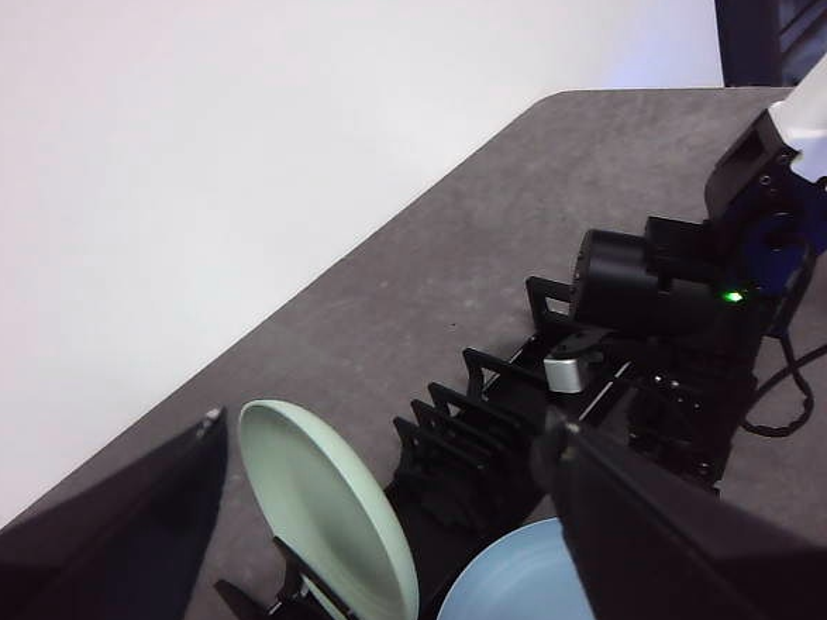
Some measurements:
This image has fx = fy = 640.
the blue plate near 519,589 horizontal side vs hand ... right
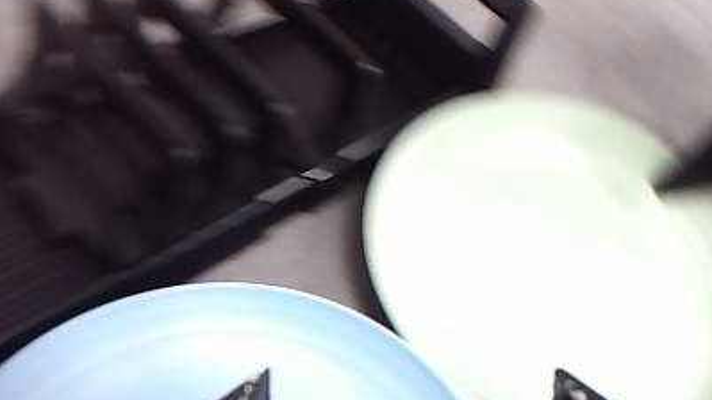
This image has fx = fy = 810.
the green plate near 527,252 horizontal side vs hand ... right
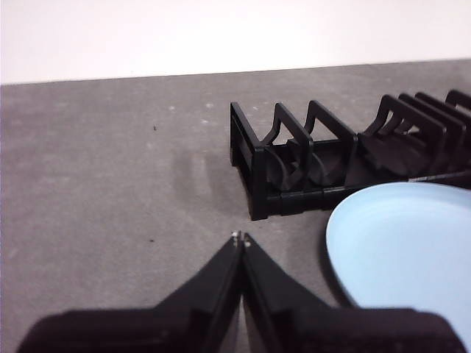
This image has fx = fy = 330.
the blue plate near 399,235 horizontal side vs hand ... right
